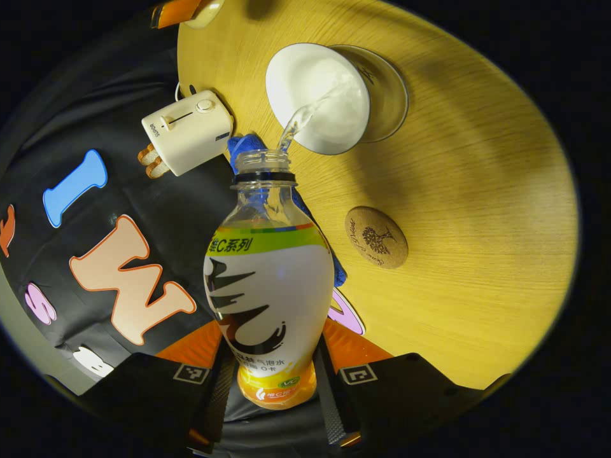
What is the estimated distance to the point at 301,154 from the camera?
25.5 centimetres

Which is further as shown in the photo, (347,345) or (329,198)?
(329,198)

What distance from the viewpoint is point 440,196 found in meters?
0.134

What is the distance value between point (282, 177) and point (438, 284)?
21.2 cm

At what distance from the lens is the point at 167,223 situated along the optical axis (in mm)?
531

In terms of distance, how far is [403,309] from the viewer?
0.926 feet

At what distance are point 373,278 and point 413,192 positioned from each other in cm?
20.1

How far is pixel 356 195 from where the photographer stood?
0.729 ft

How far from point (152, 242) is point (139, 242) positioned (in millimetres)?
47

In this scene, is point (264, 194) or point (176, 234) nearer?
point (264, 194)

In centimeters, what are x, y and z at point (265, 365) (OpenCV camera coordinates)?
(-1.7, 7.9, 8.0)

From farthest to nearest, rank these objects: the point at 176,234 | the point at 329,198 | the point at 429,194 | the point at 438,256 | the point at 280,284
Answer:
the point at 176,234 → the point at 329,198 → the point at 438,256 → the point at 429,194 → the point at 280,284

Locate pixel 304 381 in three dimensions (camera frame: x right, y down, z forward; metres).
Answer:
(0.004, 0.111, 0.097)

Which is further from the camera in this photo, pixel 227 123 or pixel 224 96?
pixel 227 123

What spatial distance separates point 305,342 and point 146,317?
2.329 ft

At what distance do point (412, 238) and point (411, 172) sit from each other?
81mm

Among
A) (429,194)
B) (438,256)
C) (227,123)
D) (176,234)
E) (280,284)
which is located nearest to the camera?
(280,284)

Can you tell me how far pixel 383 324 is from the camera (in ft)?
1.274

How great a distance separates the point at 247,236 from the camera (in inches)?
3.20

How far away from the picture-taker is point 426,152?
12.1cm

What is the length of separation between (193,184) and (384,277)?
612 millimetres

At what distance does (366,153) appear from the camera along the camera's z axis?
0.170 meters

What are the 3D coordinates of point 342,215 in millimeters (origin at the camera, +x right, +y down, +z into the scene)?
(50, -21, 274)
